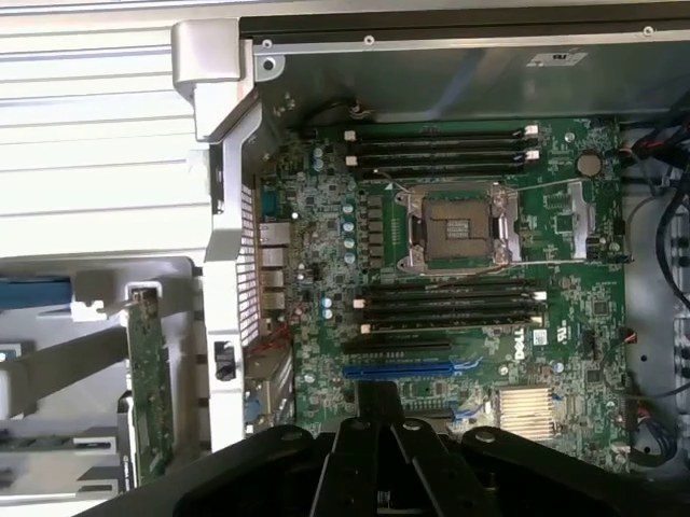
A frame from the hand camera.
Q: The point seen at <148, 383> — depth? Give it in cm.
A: The depth is 31.6 centimeters.
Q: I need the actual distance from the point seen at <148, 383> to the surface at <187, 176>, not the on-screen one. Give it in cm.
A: I get 17.9 centimeters.
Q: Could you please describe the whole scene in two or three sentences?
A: An open computer case is seen from above, with a green Dell circuit board inside and dark cables along the right side. Part of another metal chassis with a green card is visible on the left. A black gripper reaches in from the bottom edge of the photo.
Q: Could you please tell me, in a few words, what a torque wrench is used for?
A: Tightening bolts to a set torque
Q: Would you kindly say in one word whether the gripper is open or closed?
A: Closed
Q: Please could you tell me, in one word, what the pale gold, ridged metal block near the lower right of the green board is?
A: Heatsink
